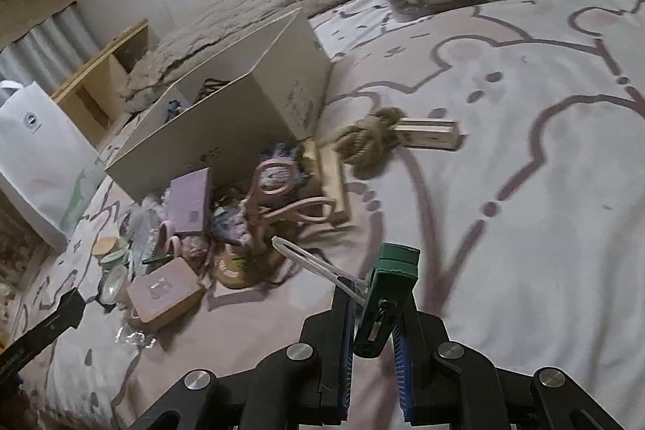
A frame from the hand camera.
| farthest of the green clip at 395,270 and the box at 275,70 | The box |
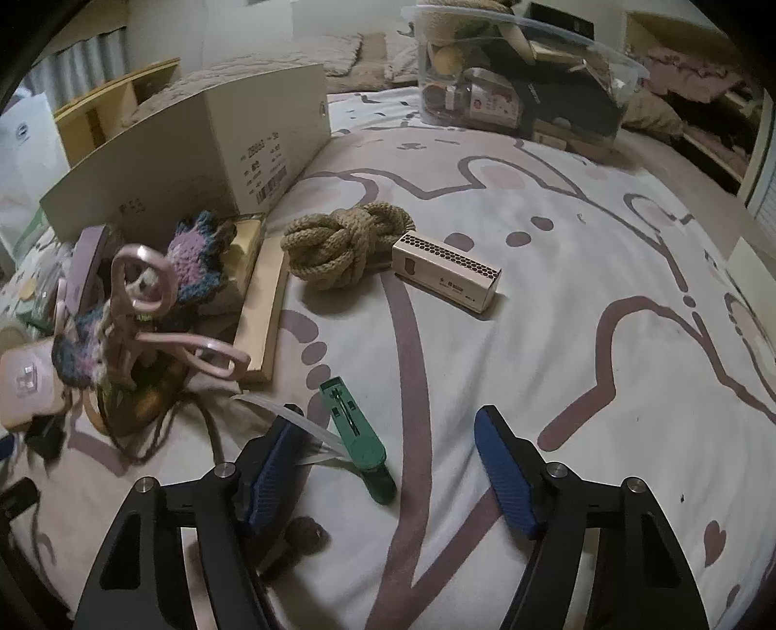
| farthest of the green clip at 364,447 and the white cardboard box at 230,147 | The white cardboard box |
